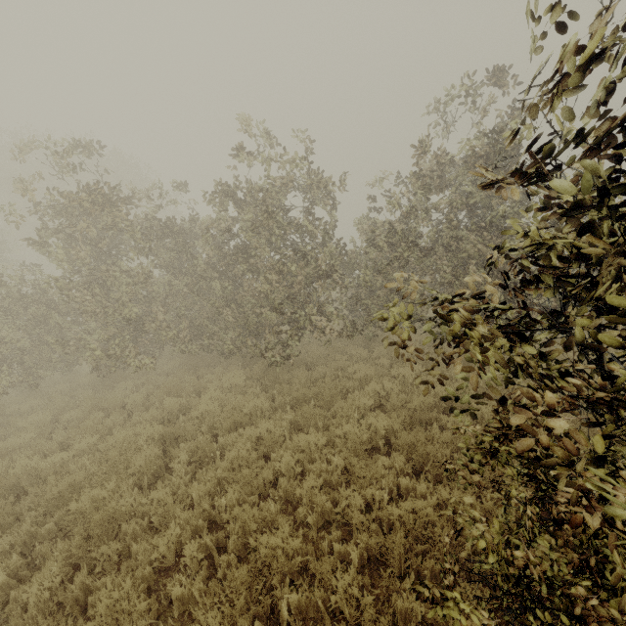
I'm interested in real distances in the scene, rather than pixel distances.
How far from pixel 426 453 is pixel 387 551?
6.07 ft

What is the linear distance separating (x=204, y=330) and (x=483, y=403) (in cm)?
1099

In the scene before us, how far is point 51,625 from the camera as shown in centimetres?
327

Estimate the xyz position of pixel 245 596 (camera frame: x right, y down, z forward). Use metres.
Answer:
(-0.75, 3.19, 3.52)

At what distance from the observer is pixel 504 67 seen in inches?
277

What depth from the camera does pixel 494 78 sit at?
24.1 feet

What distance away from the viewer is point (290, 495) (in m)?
5.17

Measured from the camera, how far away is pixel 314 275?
903 cm

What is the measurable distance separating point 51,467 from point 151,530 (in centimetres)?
292

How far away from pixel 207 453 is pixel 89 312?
5.33 meters

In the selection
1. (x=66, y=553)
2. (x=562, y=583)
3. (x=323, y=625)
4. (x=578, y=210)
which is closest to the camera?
(x=578, y=210)

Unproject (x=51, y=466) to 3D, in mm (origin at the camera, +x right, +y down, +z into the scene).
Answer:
(-5254, 3074, 6285)

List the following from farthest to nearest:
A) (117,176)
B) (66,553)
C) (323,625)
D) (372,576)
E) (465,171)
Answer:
1. (117,176)
2. (465,171)
3. (66,553)
4. (372,576)
5. (323,625)

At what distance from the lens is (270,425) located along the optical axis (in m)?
6.54

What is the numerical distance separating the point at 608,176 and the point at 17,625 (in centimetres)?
681

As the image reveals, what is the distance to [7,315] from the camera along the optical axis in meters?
9.27

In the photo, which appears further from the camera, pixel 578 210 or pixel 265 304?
pixel 265 304

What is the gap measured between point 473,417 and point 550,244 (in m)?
1.29

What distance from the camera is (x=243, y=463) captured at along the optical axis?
5.76 meters

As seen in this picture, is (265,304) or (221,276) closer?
(265,304)

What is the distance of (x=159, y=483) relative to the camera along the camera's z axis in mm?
5566

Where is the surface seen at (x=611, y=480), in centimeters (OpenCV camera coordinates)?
(104, 58, 109)

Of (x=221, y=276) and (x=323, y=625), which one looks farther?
(x=221, y=276)
